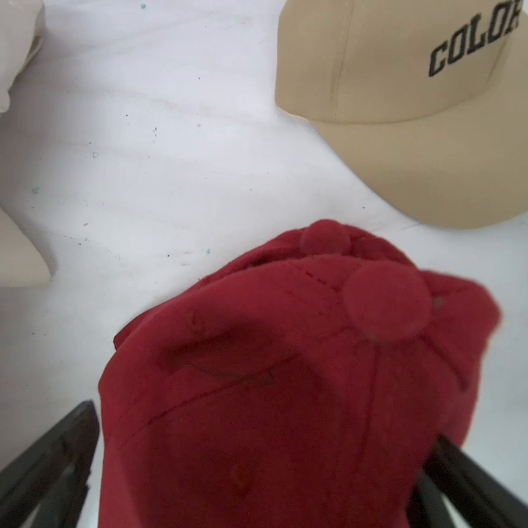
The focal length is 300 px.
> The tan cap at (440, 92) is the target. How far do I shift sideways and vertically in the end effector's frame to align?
The gripper should go 11.8cm right and 8.9cm up.
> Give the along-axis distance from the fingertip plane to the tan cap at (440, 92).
Still 13.8cm.
